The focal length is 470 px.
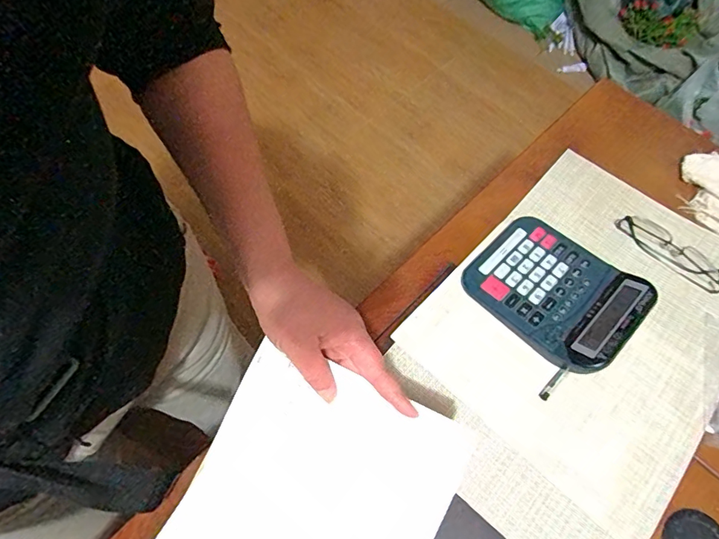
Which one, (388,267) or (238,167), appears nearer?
(238,167)

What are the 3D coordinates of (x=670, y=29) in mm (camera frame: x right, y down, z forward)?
(1027, -794, 1466)

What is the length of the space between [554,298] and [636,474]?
0.19 m

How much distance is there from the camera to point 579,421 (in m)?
0.46

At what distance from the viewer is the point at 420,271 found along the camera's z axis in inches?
21.34

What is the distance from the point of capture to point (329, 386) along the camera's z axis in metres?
0.39

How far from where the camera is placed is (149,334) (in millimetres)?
424

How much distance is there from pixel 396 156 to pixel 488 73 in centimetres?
53.1

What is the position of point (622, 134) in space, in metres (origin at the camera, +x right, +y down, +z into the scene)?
(0.371, -0.191, 0.631)

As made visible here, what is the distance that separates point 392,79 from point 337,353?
1.50 m

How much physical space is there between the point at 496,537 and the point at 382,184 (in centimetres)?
119.7

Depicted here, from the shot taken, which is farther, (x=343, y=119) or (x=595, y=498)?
(x=343, y=119)

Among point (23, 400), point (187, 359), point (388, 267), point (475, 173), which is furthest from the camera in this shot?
point (475, 173)

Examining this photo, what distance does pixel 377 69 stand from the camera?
170.3 centimetres

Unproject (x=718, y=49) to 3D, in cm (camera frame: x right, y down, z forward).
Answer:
(113.9, -69.8, 139.6)

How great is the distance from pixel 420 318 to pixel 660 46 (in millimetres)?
1560

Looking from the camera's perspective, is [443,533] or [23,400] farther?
[443,533]

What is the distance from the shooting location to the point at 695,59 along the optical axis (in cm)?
142.1

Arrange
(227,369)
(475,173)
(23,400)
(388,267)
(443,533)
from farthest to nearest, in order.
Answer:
(475,173) → (388,267) → (227,369) → (443,533) → (23,400)

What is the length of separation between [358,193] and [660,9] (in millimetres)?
1180

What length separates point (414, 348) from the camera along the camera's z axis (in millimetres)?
499

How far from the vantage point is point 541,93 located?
5.352ft

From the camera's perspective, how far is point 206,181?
397 millimetres
